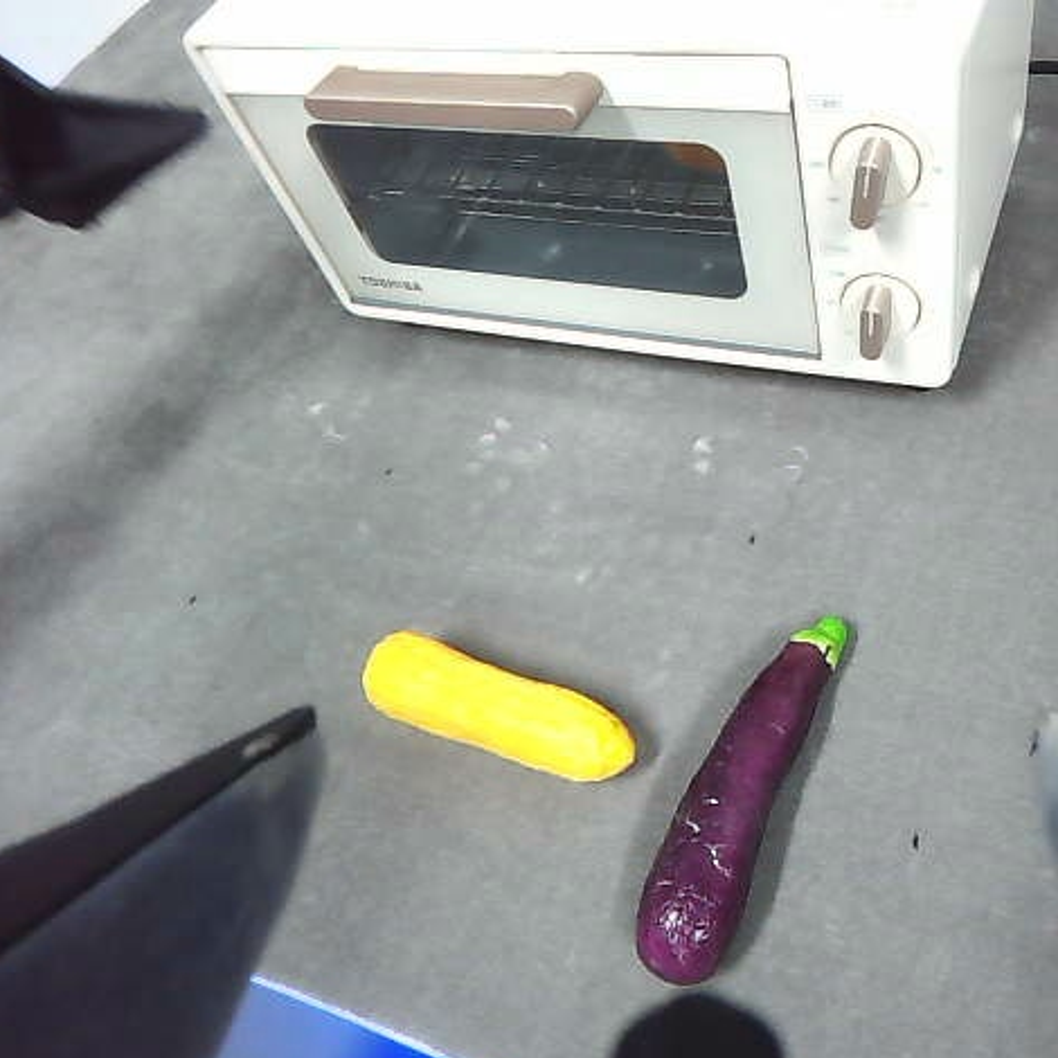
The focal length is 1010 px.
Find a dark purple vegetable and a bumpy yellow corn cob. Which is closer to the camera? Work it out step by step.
Dark purple vegetable: at (734, 809), depth ~ 38.5 cm
Bumpy yellow corn cob: at (496, 705), depth ~ 43.1 cm
Comparison: 38.5 < 43.1
Answer: dark purple vegetable
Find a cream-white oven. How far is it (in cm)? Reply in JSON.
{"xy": [620, 192], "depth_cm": 46.6}
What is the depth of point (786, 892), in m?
0.398
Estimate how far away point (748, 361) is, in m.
0.527
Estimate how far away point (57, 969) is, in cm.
8.1
